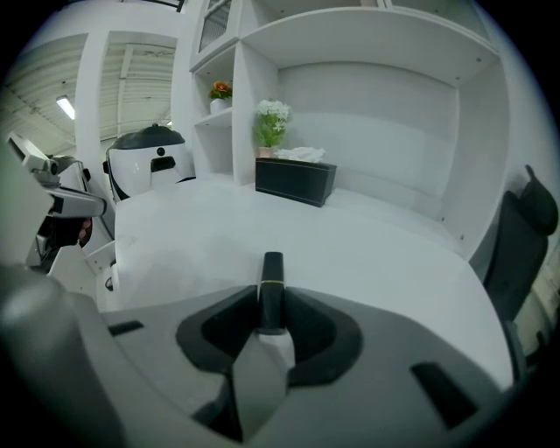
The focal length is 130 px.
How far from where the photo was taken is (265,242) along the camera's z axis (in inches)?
7.04

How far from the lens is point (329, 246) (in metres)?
0.176

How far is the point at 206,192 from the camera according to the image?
0.361 m

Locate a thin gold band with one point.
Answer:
(272, 282)

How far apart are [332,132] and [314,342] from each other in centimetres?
56.8

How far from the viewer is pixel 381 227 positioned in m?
0.230

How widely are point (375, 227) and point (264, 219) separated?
22.4 centimetres

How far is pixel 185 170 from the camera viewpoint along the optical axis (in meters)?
0.782

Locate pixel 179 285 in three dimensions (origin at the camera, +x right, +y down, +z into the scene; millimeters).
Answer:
(-94, 62, 109)

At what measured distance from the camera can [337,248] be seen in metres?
0.172

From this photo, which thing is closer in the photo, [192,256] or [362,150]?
[192,256]

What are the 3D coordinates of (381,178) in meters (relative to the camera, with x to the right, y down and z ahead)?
(0.382, -0.158, 0.378)

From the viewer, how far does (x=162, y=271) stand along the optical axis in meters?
0.119

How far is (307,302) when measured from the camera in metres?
0.079

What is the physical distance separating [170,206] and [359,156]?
60.4 centimetres

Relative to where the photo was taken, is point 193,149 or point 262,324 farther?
point 193,149

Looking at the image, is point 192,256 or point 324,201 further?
point 324,201

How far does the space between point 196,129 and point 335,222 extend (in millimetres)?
641
